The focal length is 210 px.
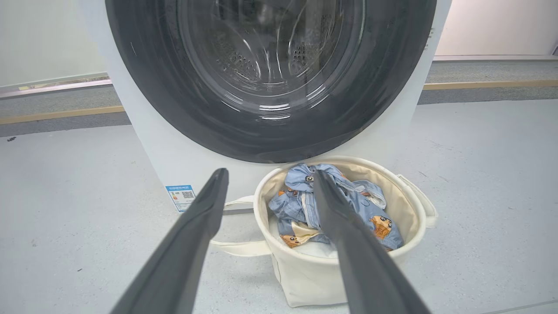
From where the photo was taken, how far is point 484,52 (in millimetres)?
1324

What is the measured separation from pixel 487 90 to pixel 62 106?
2342 millimetres

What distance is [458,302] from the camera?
0.432 m

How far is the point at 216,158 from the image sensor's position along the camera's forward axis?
0.498m

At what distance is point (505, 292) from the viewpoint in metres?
0.437

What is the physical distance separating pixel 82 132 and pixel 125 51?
1.130 meters

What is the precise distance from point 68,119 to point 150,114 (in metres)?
1.145

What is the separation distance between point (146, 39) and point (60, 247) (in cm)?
65.9

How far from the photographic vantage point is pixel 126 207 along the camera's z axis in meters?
0.690

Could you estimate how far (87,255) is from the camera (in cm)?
56.1

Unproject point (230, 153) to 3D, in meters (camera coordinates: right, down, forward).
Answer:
(-0.097, 0.003, 0.452)

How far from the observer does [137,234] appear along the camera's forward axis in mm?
607

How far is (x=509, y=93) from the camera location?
3.716 ft

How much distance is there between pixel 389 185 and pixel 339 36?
31.2 centimetres

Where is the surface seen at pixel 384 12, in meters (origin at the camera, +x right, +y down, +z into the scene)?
(0.165, -0.213, 0.319)

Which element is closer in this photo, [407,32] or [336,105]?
[407,32]

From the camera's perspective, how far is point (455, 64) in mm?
1334

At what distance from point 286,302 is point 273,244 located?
0.205 metres

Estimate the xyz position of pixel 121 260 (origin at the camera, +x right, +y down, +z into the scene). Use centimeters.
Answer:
(-40.4, 28.3, 54.7)

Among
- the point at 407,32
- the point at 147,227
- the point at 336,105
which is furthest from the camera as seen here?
the point at 147,227

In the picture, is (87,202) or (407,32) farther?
(87,202)

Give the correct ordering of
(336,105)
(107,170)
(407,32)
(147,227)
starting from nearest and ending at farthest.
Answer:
(407,32), (336,105), (147,227), (107,170)
